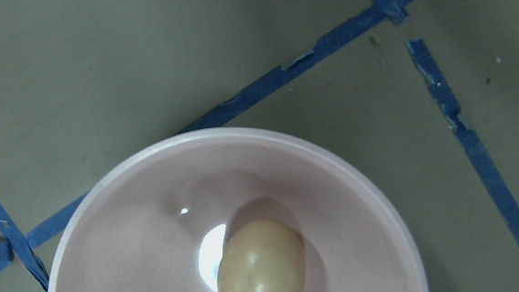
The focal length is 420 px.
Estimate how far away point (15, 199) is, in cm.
23.3
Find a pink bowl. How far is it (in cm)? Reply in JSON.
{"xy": [139, 251], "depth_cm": 21.1}
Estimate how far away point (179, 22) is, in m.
0.218
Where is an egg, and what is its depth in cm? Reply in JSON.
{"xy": [261, 271], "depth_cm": 19.2}
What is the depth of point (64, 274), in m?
0.169
